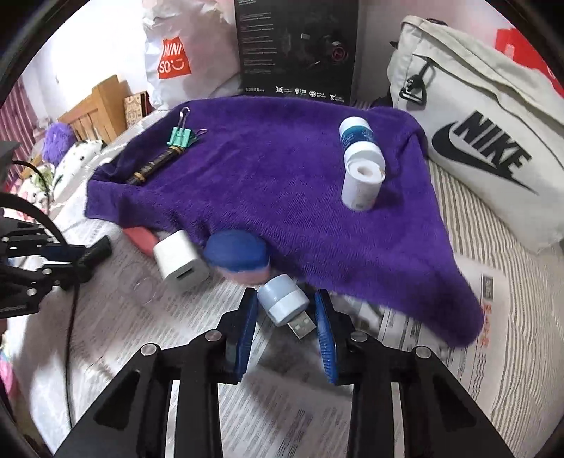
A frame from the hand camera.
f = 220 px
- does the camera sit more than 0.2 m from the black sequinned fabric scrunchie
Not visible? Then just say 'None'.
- None
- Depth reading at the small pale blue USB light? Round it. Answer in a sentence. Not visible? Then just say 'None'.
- The photo places the small pale blue USB light at a depth of 0.11 m.
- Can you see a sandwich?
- no
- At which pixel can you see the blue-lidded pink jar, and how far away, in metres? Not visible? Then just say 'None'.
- column 239, row 257, 0.11 m
